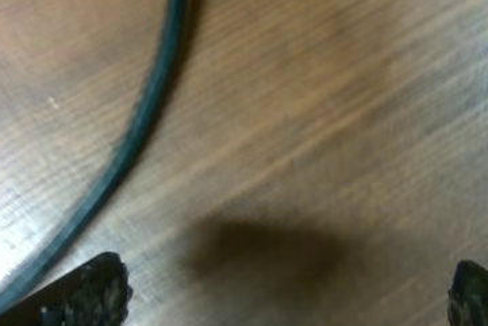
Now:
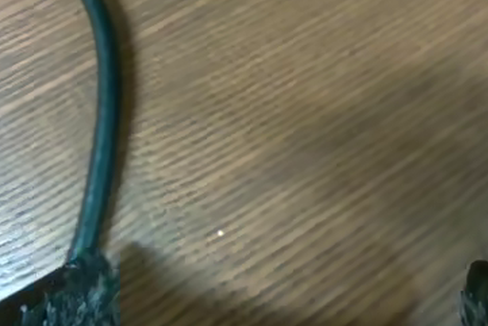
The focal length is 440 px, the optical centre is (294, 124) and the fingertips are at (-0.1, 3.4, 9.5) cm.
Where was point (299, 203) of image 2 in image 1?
[126, 84]
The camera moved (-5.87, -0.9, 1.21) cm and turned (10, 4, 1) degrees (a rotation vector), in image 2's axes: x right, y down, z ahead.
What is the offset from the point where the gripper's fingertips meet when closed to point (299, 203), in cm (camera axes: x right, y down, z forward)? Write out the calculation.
Same point in image 1: (126, 84)
Lens distortion: small
Corrected for the turn = (126, 84) rotated by (-10, -4, -1) degrees = (90, 164)
Parallax in x = 90 − 299 = -209 px
Pixels from centre = 90 − 294 = -204 px
Depth = (focal length × move right − pixels from centre × move ahead) ÷ parallax = (440 × (-5.87) − (-204) × 1.21) ÷ (-209) = (-2582.8 − (-246.84)) ÷ (-209) = -2335.96 ÷ (-209) = 11.2 cm
Right of the camera = (x − centre x) × depth ÷ focal length = (299 − 294) × 11.2 ÷ 440 = 0.1 cm
Down from the camera = (y − centre y) × depth ÷ focal length = (203 − 124) × 11.2 ÷ 440 = 2.0 cm
From the fingertips = (right, down, depth) − fingertips = (0.1, 2.0, 11.2) − (-0.1, 3.4, 9.5) = (0.2, -1.4, 1.7) cm
Between the fingers? no
